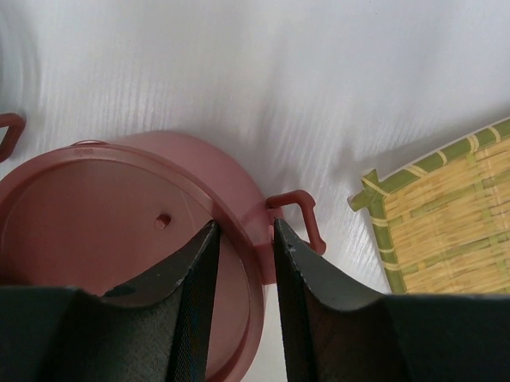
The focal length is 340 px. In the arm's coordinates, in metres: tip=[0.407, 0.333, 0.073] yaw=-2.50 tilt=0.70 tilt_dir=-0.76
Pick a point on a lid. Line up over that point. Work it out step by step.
Lid: pixel (82, 216)
Spot straight below the gripper: (244, 224)
Offset right in the picture ~ -0.079 m
Offset up in the picture ~ -0.001 m
Picture right, in the arm's axes = (cos(yaw), sin(yaw)) = (cos(-2.50), sin(-2.50)) = (-0.801, -0.598)
Picture up, in the arm's axes = (-sin(yaw), cos(yaw)) = (0.598, -0.801)
Move = offset right * picture right + offset up * picture up = -0.079 * (-0.801, -0.598) + (-0.001) * (0.598, -0.801) = (0.063, 0.048) m
Goal = tip + move = (0.407, 0.333) + (0.063, 0.048) = (0.470, 0.381) m
Distance to move = sqrt(0.063**2 + 0.048**2) = 0.079 m
Lined up to begin with (within 0.02 m)? 0.079 >= 0.02, so no
